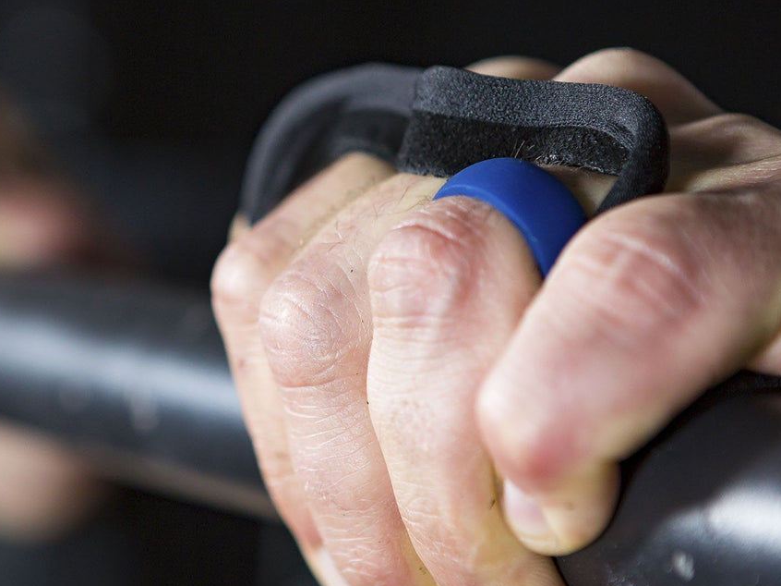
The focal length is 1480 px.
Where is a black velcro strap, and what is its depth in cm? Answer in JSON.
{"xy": [456, 128], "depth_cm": 24.9}
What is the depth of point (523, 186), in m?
0.223
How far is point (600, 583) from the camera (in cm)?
21.7
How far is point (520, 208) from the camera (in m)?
0.221
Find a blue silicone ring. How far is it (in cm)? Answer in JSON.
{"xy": [523, 202], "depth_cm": 22.1}
